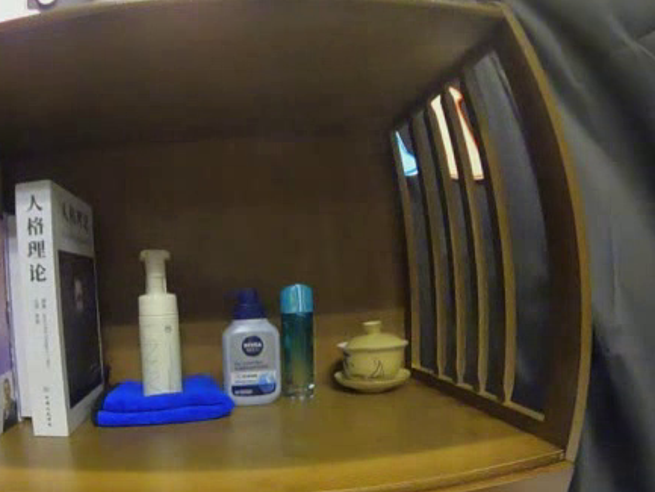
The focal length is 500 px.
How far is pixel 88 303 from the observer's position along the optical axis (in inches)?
19.44

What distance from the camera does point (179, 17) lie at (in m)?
0.344

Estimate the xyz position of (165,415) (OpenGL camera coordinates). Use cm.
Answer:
(-14.4, -18.1, -41.7)

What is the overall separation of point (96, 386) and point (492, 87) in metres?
1.445

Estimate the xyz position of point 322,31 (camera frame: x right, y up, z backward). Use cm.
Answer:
(1.4, 21.4, -40.3)

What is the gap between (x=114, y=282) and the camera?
1.915 feet

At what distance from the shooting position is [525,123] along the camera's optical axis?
388 mm

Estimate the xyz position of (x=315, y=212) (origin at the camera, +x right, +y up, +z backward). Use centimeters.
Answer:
(-1.4, 5.0, -66.3)

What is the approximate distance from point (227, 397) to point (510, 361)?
27.5 cm

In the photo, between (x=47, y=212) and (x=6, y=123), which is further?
(x=6, y=123)

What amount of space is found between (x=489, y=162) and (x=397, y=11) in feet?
0.573

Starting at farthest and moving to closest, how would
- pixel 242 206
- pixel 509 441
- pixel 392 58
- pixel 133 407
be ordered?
pixel 242 206
pixel 392 58
pixel 133 407
pixel 509 441

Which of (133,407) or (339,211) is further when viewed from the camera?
(339,211)

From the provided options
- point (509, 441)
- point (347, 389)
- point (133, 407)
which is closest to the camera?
point (509, 441)

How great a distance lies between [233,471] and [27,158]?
531 mm

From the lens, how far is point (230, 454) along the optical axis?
1.127ft

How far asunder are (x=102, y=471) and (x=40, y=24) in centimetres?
39.5

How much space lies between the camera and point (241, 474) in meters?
0.306

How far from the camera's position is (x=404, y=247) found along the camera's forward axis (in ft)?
2.184

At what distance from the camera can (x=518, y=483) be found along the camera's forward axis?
11.85 inches

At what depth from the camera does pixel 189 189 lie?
0.630 meters

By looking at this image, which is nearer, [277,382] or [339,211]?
[277,382]

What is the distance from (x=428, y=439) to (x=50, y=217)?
1.303ft
